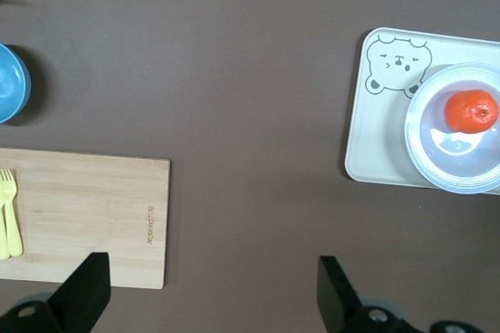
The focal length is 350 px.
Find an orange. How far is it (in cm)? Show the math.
Location: (471, 112)
Edge pixels: (472, 89), (472, 133)
Apparent span = 133 - 89 = 44 px
True span ~ 7.2 cm
Distance = focal length * true span / apparent span = 350 * 7.2 / 44 = 57.3 cm
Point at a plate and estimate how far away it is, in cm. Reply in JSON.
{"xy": [434, 156], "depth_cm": 63.1}
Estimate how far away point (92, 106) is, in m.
0.601
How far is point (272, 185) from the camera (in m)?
0.631
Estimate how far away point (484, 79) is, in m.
0.615
